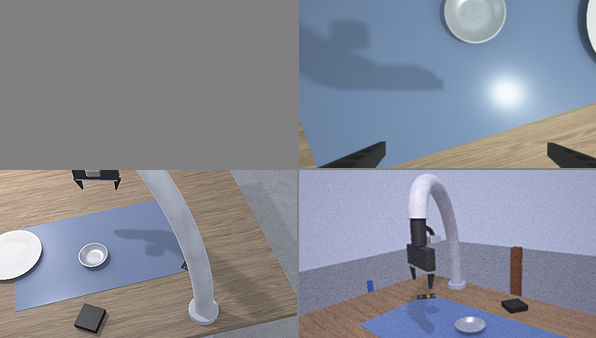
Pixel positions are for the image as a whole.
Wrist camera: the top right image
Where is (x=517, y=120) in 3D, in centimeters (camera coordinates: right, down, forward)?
(12.8, 6.7, 29.9)

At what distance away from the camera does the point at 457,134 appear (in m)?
0.302

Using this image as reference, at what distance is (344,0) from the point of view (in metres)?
0.287

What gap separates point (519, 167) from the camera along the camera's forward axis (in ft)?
1.008

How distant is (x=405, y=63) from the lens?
11.55 inches

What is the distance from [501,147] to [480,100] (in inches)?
3.81

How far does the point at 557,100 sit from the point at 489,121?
130mm

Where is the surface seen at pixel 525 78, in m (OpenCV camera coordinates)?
(0.140, -0.010, 0.293)

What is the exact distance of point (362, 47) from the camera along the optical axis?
0.292 m

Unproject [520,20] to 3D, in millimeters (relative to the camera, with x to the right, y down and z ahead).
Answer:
(128, -112, 286)

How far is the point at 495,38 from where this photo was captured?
28.8 cm

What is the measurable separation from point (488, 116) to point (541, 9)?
8.28 inches

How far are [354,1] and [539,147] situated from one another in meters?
0.415

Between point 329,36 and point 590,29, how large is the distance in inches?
17.37

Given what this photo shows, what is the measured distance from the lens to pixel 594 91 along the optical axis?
293mm

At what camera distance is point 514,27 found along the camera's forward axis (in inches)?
11.28

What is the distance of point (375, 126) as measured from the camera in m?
0.302
